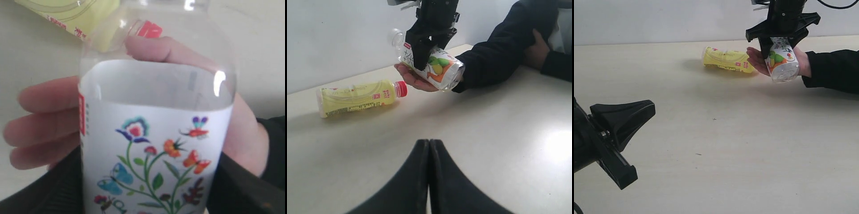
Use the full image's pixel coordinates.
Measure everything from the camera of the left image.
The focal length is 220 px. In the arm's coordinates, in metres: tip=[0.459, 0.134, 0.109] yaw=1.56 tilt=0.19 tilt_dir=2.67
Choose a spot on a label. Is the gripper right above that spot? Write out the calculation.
Label: pixel (156, 147)
Going straight down, the gripper lands at: (131, 106)
Offset right in the image ≈ -0.002 m
Offset up in the image ≈ 0.027 m (measured in the arm's xy plane; from this camera angle, the point appears below the landing spot)
Image right, in the arm's axes = (cos(yaw), sin(yaw)) = (cos(1.56), sin(1.56)) = (0.011, 1.000)
Image up, in the arm's axes = (-sin(yaw), cos(yaw)) = (-1.000, 0.011)
Move = offset right × image right + offset up × image up = -0.002 × (0.011, 1.000) + 0.027 × (-1.000, 0.011) = (-0.027, -0.002) m
New position = tip + move = (0.459, 0.134) + (-0.027, -0.002) = (0.432, 0.132) m
Distance to move = √((-0.027)² + (-0.002)²) = 0.027 m
Lined up (within 0.02 m)? 0.027 ≥ 0.02, so no
